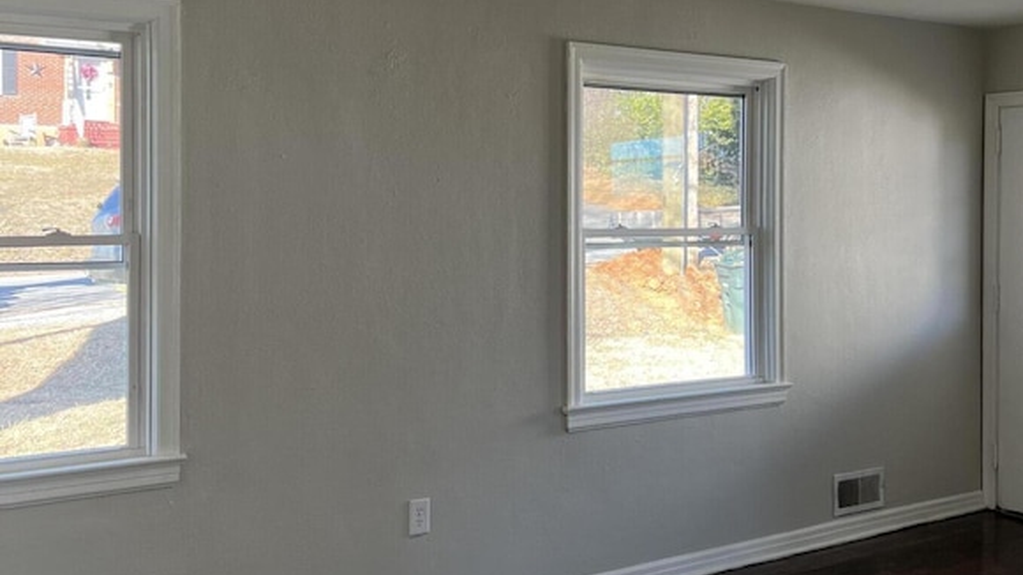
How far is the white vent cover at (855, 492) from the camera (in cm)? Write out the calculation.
Edge pixels: (832, 492), (884, 492)
Real size ≈ 23.0 cm
Size in the image = 884 - 832 = 52 px
Focal length ≈ 1120 px
Depth = focal length · real size / size in the image = 1120 · 23.0 / 52 = 495.4 cm
